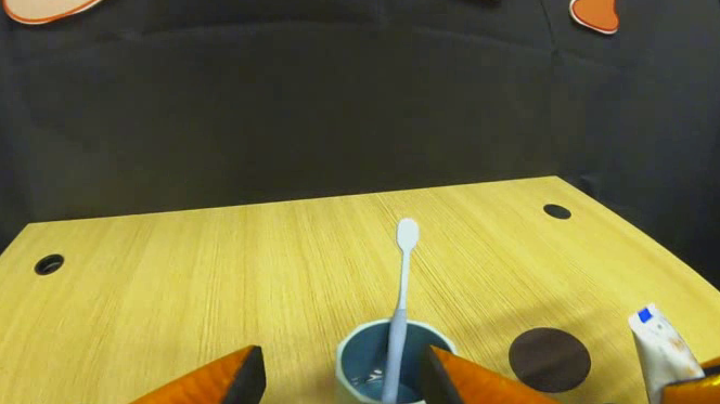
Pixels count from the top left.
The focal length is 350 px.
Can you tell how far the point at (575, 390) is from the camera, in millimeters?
246 millimeters.
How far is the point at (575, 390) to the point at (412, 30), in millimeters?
543 millimeters.
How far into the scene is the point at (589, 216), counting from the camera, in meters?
0.56 meters.
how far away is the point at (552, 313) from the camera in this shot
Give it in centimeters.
35 centimeters.
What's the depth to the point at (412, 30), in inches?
17 inches.
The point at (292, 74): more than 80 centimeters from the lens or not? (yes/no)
No.
